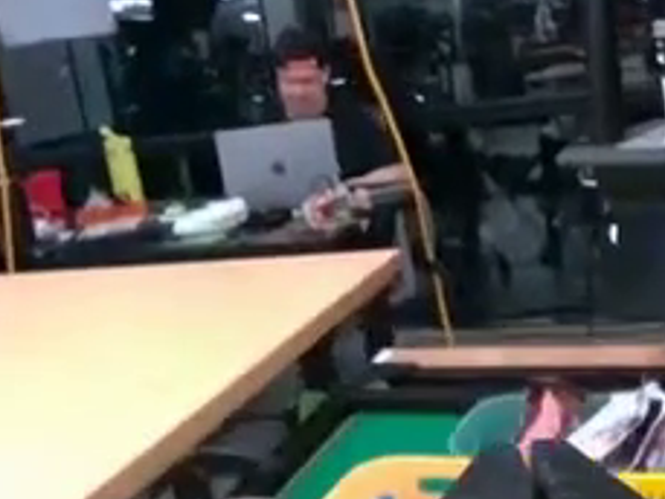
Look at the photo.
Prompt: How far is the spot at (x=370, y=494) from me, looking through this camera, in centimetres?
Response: 57.6 centimetres

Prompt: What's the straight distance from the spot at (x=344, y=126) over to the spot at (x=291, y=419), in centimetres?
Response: 203.9 centimetres

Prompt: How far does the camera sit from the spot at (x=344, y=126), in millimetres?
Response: 2773 millimetres

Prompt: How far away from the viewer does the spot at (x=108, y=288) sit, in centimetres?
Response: 143.9 centimetres

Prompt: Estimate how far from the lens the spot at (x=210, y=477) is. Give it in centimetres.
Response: 70.5 centimetres

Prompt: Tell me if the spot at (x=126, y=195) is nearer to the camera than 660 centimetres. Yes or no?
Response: yes

